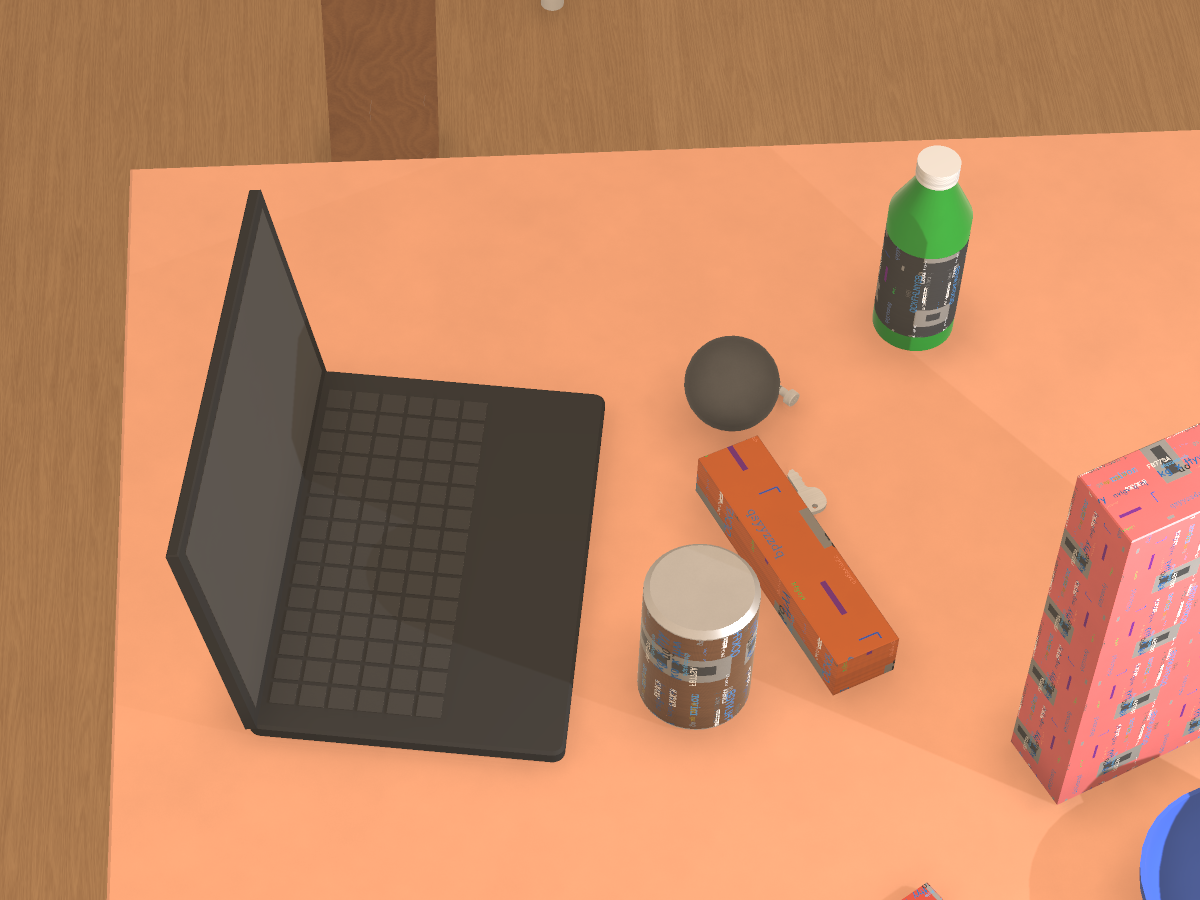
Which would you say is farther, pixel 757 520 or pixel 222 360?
pixel 757 520

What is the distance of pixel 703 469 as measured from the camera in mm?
1973

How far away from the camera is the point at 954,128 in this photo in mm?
3409

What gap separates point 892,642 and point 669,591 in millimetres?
167

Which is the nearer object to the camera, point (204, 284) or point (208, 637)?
point (208, 637)

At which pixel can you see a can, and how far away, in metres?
(698, 636), 1.797 metres

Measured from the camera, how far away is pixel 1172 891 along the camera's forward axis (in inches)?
71.04

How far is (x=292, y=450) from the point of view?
6.424 feet

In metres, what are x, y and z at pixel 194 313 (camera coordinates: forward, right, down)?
(2.092, -0.292, -0.098)

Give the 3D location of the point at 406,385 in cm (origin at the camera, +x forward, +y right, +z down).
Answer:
(204.0, -13.6, -4.5)

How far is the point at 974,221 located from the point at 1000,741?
0.459 m

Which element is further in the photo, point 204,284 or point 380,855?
point 204,284

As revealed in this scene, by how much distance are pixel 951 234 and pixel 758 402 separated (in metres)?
0.176

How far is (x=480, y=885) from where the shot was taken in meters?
1.807

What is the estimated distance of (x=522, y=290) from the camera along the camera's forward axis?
2.114 metres

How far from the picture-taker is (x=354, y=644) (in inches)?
74.84

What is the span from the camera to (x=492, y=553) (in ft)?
6.401

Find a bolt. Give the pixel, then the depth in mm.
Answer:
(789,396), 2045 mm

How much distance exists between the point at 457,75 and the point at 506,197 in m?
1.301
